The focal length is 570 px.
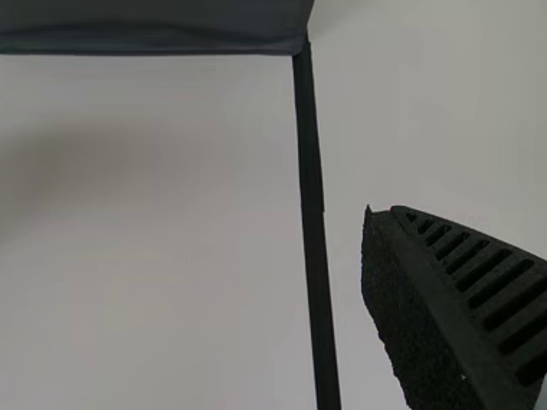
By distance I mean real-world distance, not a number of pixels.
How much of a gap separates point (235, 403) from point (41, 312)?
0.16 meters

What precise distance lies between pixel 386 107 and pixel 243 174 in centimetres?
15.2

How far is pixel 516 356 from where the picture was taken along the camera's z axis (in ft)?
0.26

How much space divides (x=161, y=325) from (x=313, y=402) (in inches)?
4.86

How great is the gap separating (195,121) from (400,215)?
15.90 inches

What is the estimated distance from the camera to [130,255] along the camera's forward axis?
1.443ft

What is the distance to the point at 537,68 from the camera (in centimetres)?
57.4

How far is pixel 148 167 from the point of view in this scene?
1.551 feet

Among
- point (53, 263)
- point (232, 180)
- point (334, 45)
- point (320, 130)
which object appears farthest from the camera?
point (334, 45)

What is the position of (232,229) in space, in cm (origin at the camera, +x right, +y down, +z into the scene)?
(-3.4, 2.0, 46.1)

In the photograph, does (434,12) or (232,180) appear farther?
(434,12)

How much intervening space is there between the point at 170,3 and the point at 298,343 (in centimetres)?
29.3

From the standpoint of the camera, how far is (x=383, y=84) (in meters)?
0.54

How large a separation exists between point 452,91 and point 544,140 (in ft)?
0.30

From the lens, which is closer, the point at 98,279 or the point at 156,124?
the point at 98,279

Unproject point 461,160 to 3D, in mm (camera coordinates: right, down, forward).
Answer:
(165, -40, 519)

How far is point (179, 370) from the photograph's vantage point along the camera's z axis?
412 millimetres

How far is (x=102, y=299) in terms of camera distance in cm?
42.3

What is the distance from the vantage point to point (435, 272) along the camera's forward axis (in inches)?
3.74

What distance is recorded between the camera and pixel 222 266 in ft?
1.47

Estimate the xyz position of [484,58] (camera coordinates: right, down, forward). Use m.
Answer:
(0.205, -0.144, 0.571)

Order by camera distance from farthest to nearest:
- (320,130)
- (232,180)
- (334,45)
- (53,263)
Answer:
(334,45) → (320,130) → (232,180) → (53,263)

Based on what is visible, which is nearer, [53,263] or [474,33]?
[53,263]
